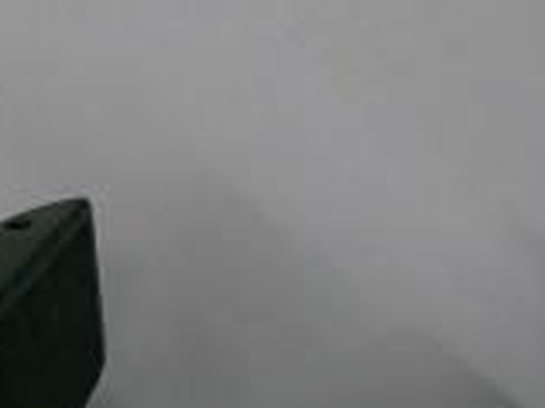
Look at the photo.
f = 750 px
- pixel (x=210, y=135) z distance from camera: 0.142 m.
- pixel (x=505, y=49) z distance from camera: 0.168 m.
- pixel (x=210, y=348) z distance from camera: 0.121 m.
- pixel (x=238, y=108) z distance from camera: 0.146 m.
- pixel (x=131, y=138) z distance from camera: 0.138 m.
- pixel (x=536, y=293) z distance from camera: 0.137 m.
